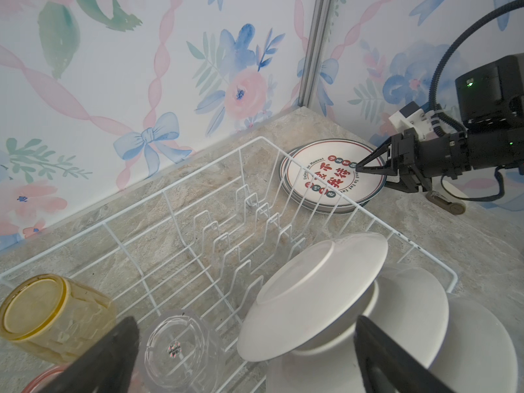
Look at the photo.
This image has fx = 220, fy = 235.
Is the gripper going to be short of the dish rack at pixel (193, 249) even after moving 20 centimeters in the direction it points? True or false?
True
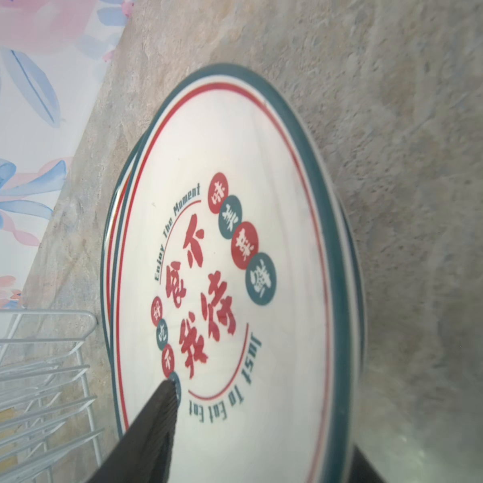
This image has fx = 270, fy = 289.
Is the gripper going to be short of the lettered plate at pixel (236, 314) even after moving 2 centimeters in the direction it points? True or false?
True
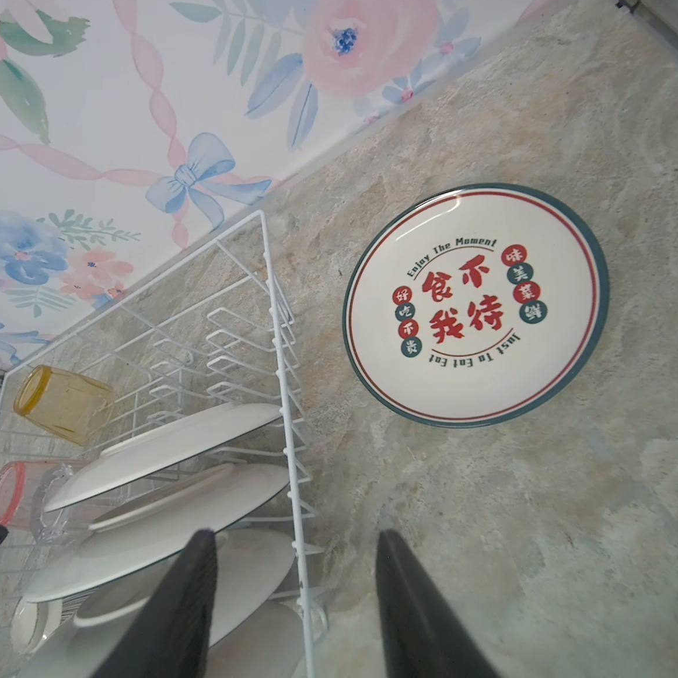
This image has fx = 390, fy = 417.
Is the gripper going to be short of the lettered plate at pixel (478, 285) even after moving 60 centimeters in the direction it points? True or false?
False
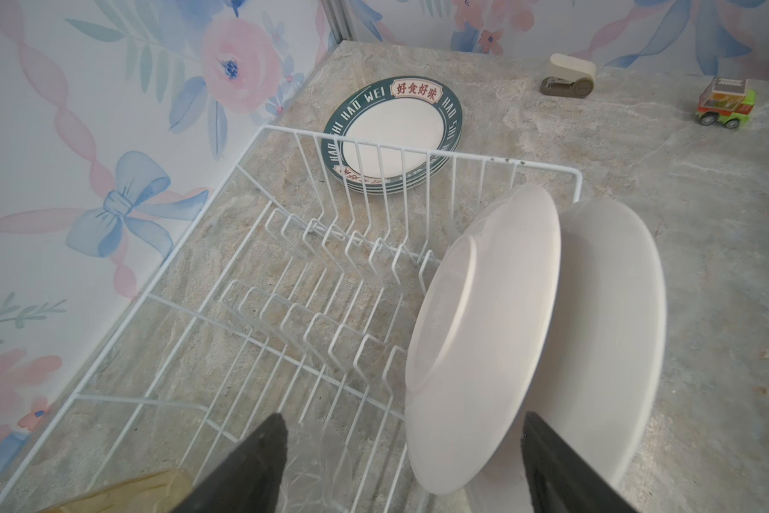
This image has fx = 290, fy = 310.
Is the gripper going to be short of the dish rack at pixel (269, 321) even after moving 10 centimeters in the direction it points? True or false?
True
